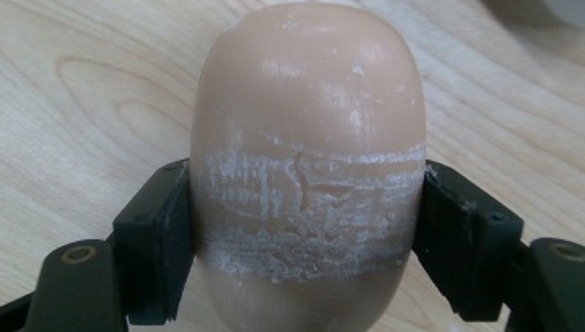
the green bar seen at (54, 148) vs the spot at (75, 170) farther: not in view
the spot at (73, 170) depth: 0.12 m
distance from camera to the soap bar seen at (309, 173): 0.07 m
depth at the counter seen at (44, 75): 0.11 m
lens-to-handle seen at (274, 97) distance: not in frame
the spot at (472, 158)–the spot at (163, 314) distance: 0.12 m
